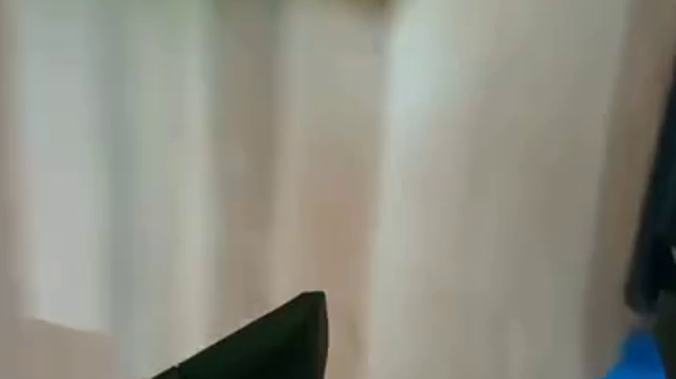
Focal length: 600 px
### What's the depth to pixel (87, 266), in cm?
27

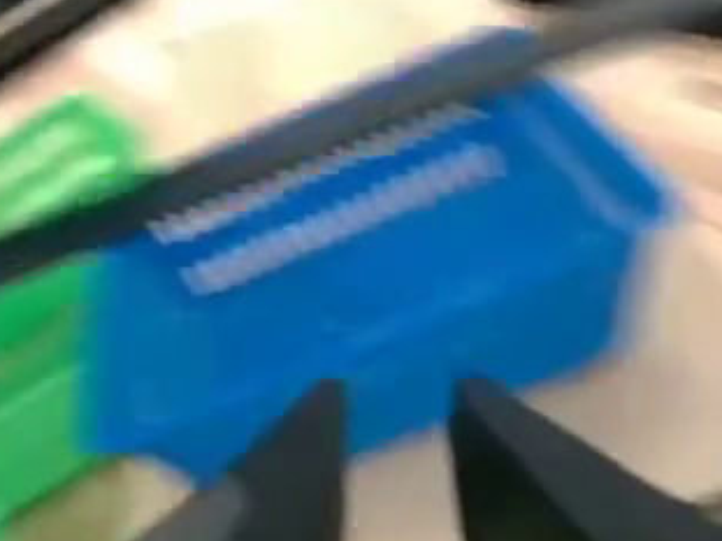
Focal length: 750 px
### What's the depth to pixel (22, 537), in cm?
31

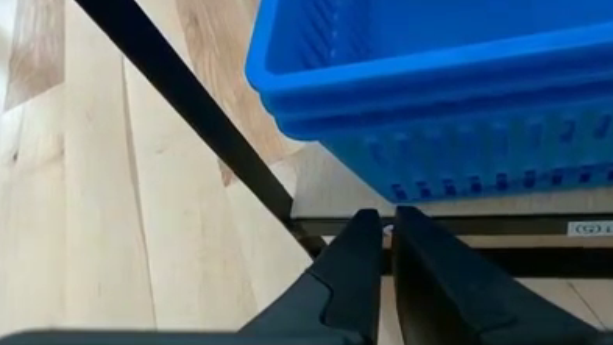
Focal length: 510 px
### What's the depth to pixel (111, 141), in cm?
30

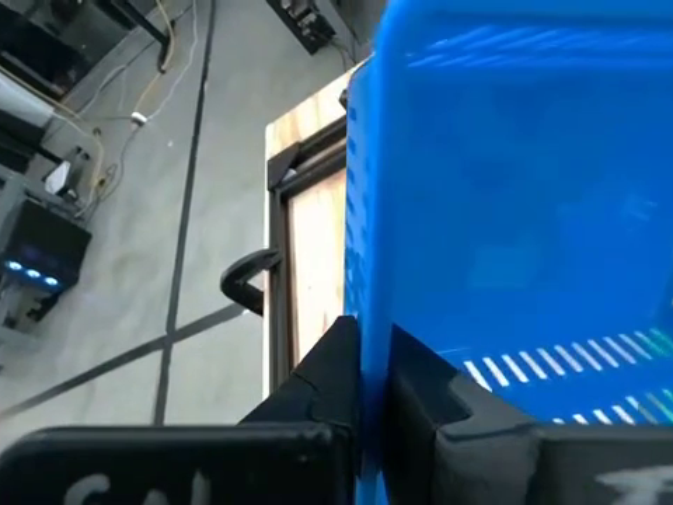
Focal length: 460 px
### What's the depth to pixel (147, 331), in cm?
209

